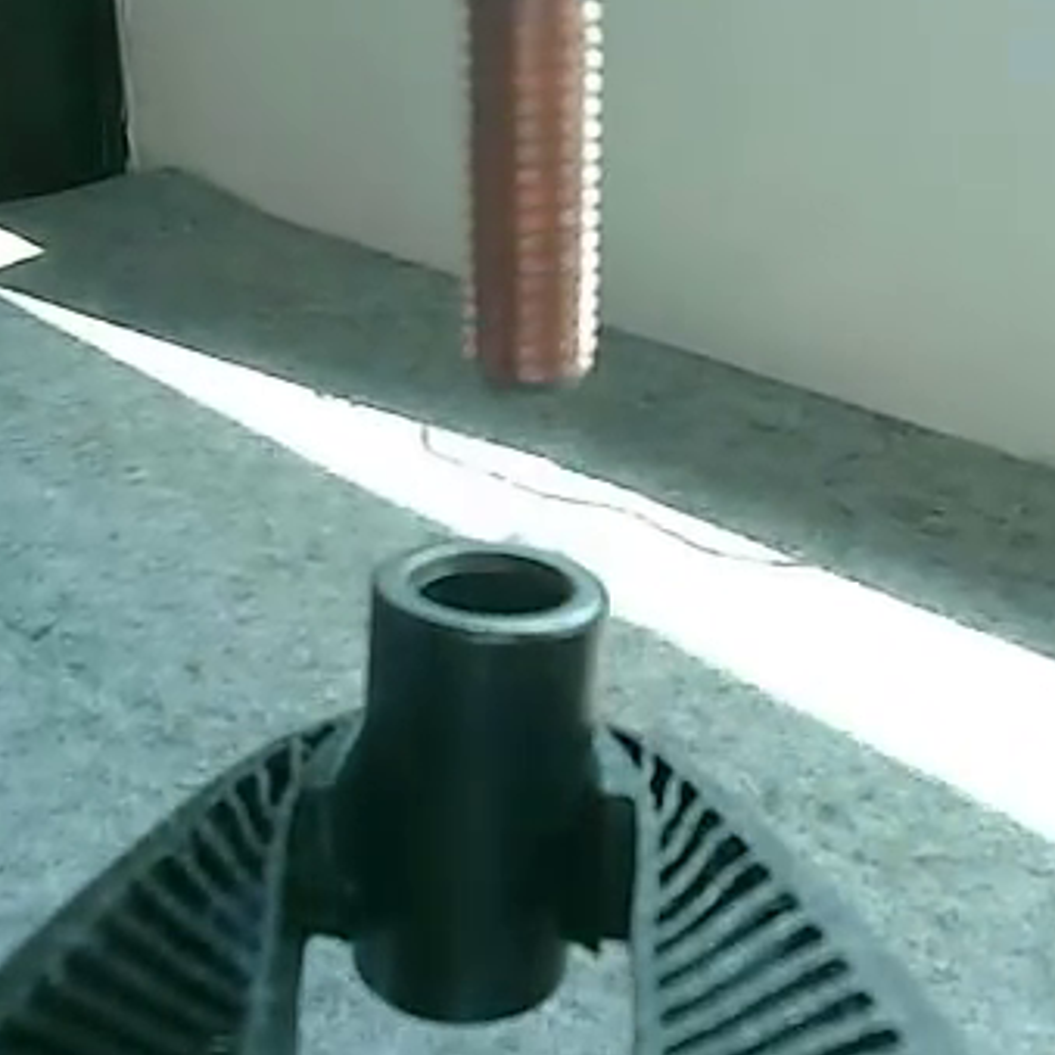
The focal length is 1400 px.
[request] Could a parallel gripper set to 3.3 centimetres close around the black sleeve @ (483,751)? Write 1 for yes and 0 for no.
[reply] 1
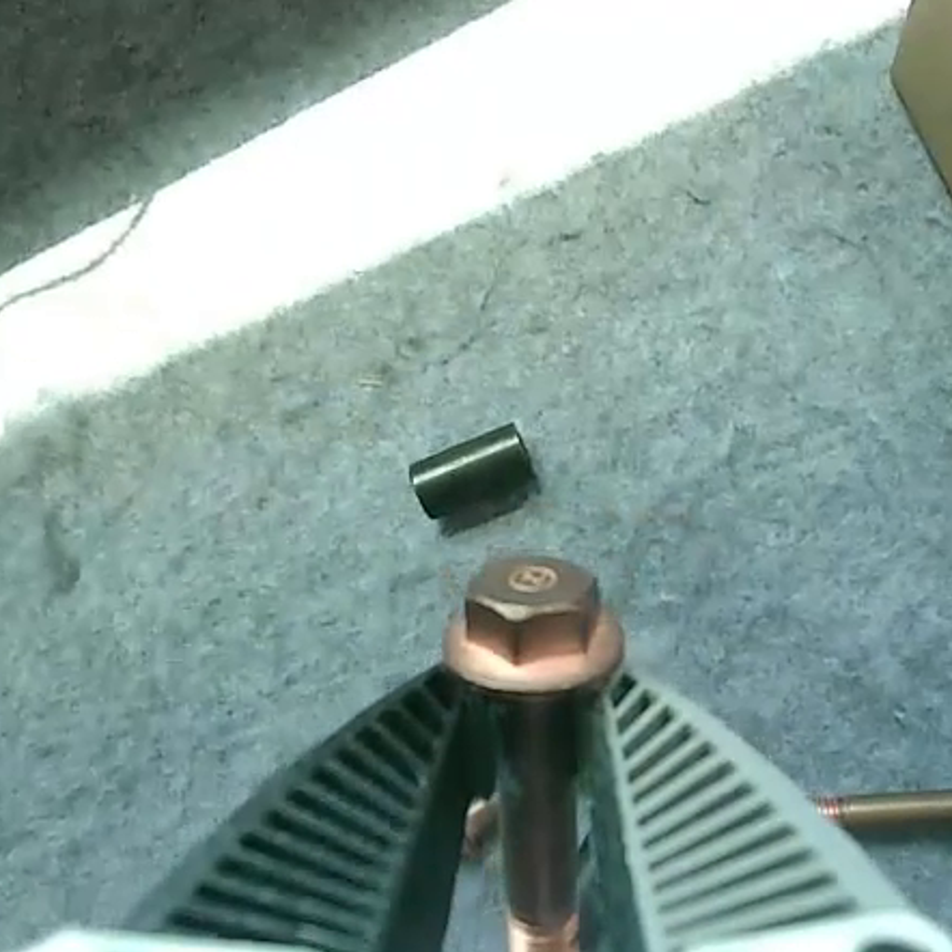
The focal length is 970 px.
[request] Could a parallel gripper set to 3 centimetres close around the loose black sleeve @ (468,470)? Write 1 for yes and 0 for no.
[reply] 1
